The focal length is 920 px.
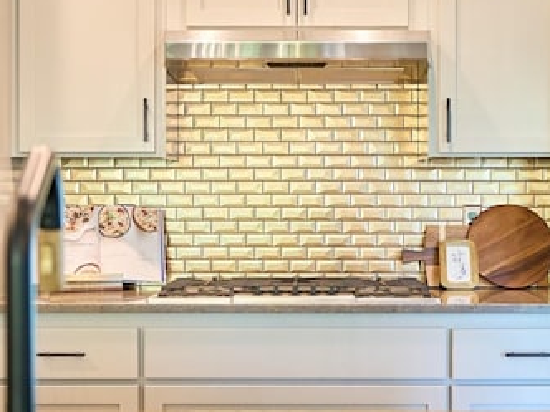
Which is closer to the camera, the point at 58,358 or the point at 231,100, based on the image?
the point at 58,358

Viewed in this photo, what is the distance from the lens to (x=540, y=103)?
119 inches

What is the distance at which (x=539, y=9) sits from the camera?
303cm

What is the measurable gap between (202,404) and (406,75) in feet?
4.37

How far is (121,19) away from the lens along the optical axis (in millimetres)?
3013

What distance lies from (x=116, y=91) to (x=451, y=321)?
51.1 inches

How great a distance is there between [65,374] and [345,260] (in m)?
1.13

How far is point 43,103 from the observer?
3015mm

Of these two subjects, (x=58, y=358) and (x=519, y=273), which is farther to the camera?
(x=519, y=273)

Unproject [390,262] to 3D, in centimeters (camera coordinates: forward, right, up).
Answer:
(334, 42, -20)

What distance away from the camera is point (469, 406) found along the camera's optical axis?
8.88ft

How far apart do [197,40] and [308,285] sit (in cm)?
88

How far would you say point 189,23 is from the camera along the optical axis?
3.02m

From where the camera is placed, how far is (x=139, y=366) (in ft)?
8.81

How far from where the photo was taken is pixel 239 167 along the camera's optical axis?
131 inches

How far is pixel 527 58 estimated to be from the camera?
3.03 meters

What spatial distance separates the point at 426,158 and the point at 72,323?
132cm

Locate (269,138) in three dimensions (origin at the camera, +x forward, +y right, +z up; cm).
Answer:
(333, -2, 25)

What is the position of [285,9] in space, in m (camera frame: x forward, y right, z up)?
(3.03, 0.03, 0.65)

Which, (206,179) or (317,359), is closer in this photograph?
(317,359)

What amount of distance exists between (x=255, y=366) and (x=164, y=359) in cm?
27
